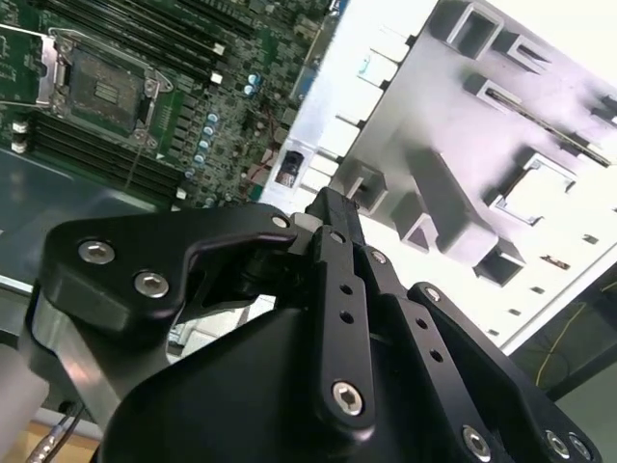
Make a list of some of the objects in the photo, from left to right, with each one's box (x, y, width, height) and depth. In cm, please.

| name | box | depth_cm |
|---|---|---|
| green computer motherboard | [0, 0, 336, 208] | 33.0 |
| grey plastic holder | [341, 161, 47, 54] | 36.8 |
| grey plastic holder | [392, 192, 45, 61] | 35.4 |
| grey plastic holder | [410, 150, 88, 116] | 24.0 |
| grey plastic holder | [431, 1, 73, 59] | 28.4 |
| grey plastic holder | [464, 73, 58, 41] | 30.8 |
| grey plastic holder | [473, 237, 52, 49] | 39.4 |
| grey plastic holder | [487, 150, 90, 77] | 36.7 |
| grey plastic holder | [494, 31, 56, 43] | 29.3 |
| grey plastic holder | [560, 133, 44, 32] | 33.2 |
| grey plastic holder | [592, 95, 25, 33] | 31.7 |

